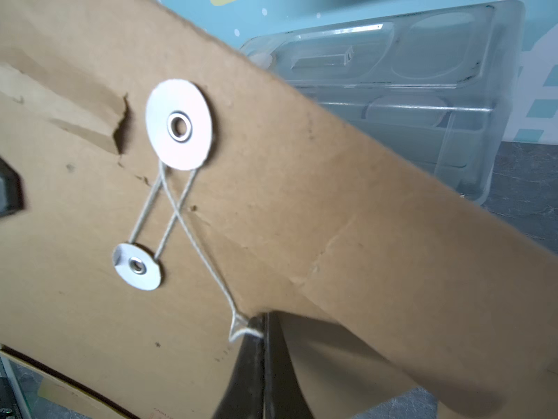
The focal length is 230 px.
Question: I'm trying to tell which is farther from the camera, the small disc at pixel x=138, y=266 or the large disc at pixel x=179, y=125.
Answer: the small disc

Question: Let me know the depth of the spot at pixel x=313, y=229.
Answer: 79 mm

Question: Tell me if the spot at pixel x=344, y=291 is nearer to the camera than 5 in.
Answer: yep

